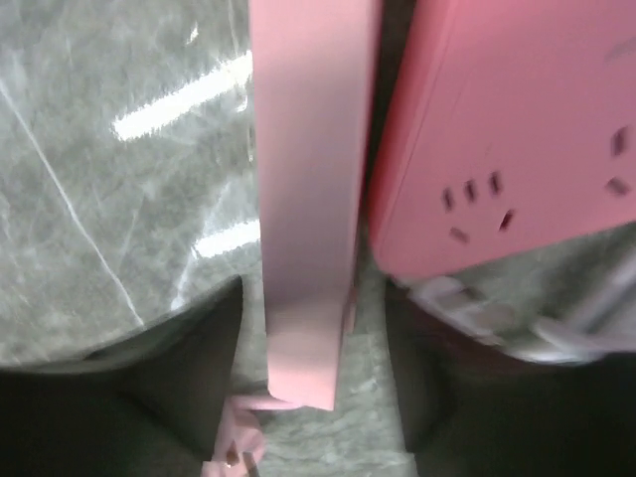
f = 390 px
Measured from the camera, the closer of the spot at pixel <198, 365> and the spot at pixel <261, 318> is the spot at pixel <198, 365>.
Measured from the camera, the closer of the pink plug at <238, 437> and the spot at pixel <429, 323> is the spot at pixel <429, 323>.
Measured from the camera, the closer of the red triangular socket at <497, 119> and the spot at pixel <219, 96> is the red triangular socket at <497, 119>.
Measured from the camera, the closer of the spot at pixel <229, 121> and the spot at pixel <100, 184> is the spot at pixel <229, 121>.
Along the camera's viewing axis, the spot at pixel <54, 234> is 17.9 cm out.
